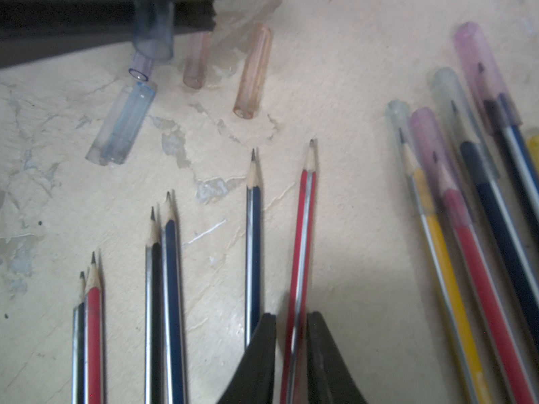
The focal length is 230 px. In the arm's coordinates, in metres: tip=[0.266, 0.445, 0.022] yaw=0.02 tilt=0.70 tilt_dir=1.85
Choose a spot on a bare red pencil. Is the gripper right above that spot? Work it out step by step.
Bare red pencil: pixel (306, 216)
Going straight down, the gripper lands at: (294, 327)
Offset right in the picture ≈ 0.005 m
Offset up in the picture ≈ 0.045 m
Picture right, in the arm's axes = (cos(yaw), sin(yaw)) = (cos(0.02), sin(0.02)) = (1.000, 0.020)
Picture up, in the arm's axes = (-sin(yaw), cos(yaw)) = (-0.020, 1.000)
Move = offset right × picture right + offset up × picture up = 0.005 × (1.000, 0.020) + 0.045 × (-0.020, 1.000) = (0.004, 0.045) m
Target = tip + move = (0.266, 0.445) + (0.004, 0.045) = (0.270, 0.490) m
Distance to move = √(0.004² + 0.045²) = 0.045 m
Lined up (within 0.02 m)? 0.045 ≥ 0.02, so no
